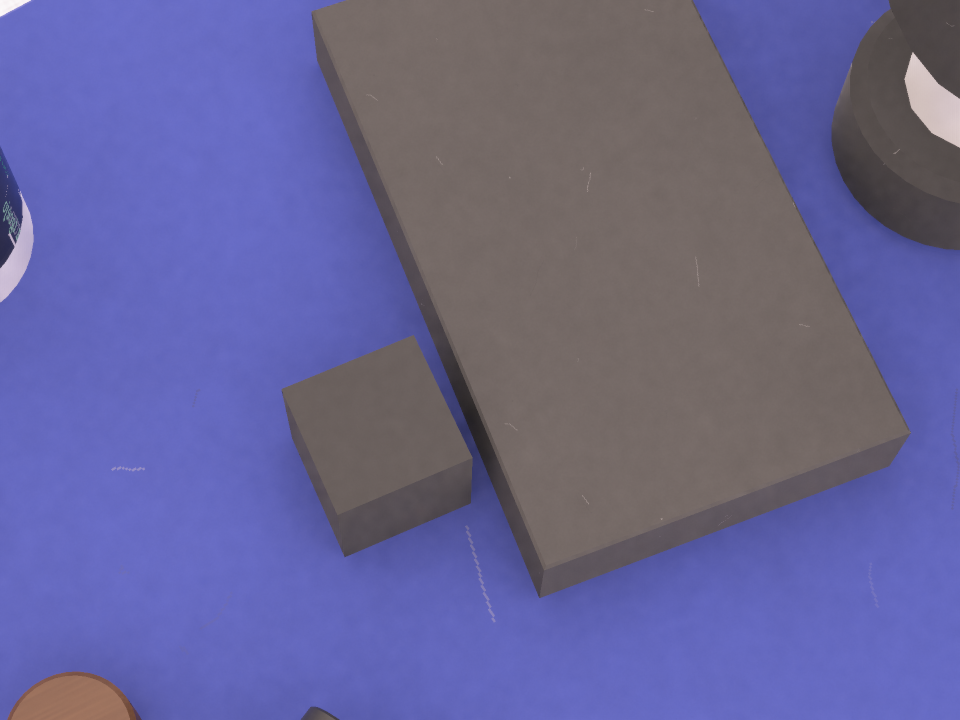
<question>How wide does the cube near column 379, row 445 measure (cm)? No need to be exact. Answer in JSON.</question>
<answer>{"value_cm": 4}</answer>
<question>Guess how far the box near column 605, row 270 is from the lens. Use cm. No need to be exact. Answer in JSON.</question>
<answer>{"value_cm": 50}</answer>
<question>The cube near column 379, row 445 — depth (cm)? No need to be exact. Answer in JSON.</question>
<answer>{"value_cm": 48}</answer>
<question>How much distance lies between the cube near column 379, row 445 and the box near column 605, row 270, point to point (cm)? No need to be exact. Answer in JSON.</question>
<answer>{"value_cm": 8}</answer>
